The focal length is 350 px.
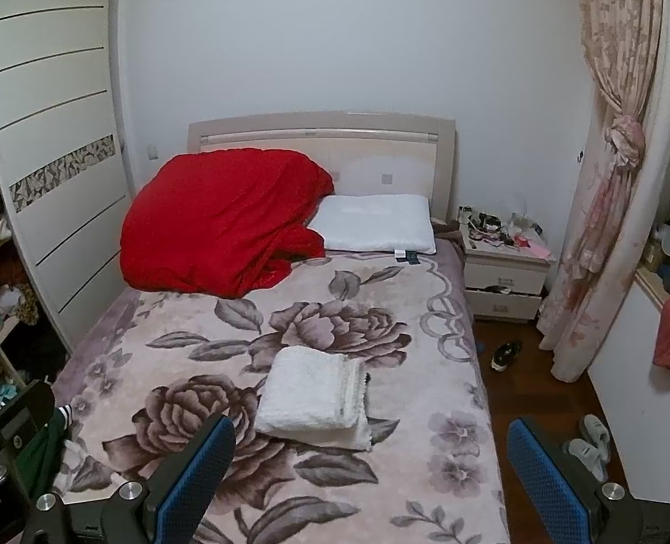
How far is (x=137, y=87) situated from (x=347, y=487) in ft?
8.14

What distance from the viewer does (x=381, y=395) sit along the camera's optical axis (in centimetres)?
101.8

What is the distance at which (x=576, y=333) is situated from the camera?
1.35m

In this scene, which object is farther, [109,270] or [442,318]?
[109,270]

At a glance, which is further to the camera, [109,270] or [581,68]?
[109,270]

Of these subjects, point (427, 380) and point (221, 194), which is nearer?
point (427, 380)

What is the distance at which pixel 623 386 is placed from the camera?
108.1cm

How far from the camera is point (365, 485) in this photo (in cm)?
76.4

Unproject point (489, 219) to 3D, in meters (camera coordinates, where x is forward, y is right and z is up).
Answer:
(1.866, 0.884, 0.329)

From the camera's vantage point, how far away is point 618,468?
37.82 inches

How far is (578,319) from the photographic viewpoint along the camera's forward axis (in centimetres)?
133.6

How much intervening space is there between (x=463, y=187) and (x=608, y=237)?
90.9cm

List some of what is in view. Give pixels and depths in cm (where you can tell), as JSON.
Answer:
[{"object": "cluttered nightstand", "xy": [506, 270], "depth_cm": 168.4}, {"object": "floral bed cover", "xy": [284, 506], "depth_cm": 72.8}, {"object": "tied curtain", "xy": [604, 209], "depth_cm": 108.6}, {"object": "folded white fleecy garment", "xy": [315, 396]}]

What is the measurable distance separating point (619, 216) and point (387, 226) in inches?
44.69

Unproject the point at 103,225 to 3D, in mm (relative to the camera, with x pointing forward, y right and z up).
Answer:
(1832, -1462, 347)

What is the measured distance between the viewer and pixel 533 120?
157.9cm

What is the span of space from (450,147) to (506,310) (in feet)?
3.18

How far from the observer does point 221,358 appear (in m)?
1.23
